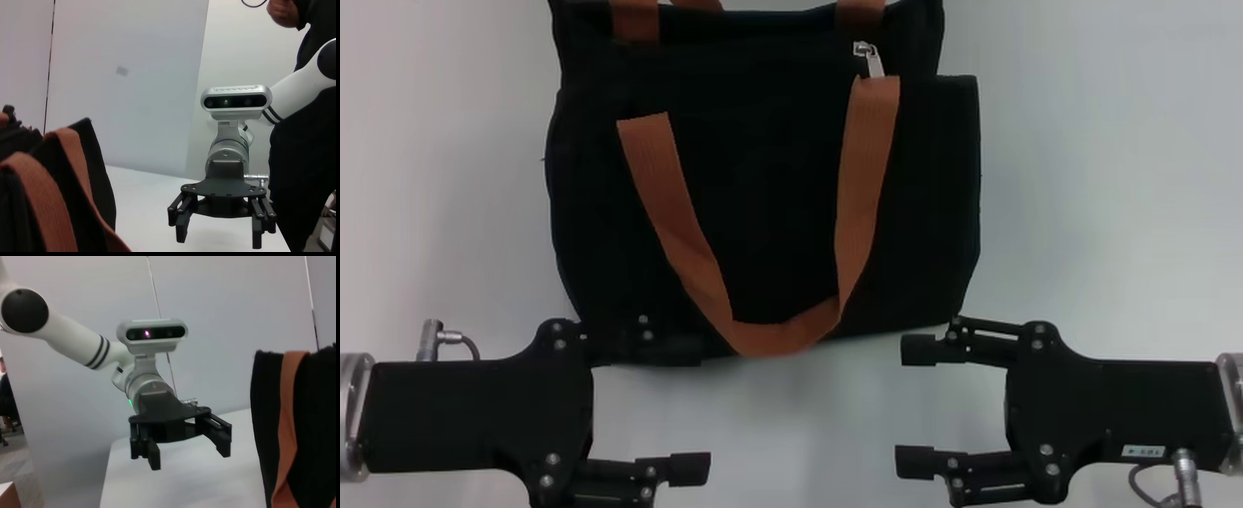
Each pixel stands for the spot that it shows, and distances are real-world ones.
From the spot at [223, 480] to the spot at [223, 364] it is 16.4 in.
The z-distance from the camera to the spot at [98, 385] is 32.1 in.
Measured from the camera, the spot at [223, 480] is 19.0 in away.
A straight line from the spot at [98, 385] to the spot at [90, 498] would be 12.2 in long.
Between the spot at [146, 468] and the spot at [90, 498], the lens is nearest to the spot at [146, 468].
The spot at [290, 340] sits 33.8 in from the camera.
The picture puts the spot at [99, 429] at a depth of 32.8 in.
